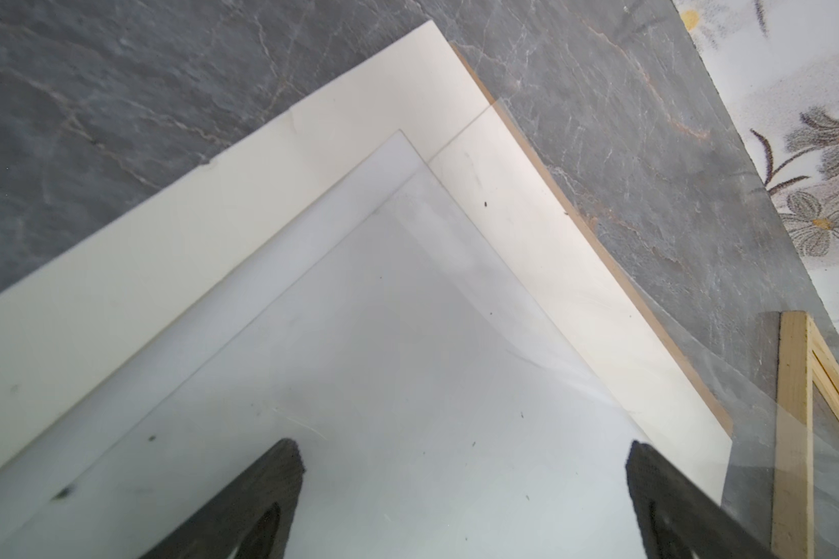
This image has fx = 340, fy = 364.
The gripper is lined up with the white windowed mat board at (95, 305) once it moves 8.9 centimeters to the left and 4.2 centimeters up.
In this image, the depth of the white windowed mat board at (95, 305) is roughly 8.3 centimeters.
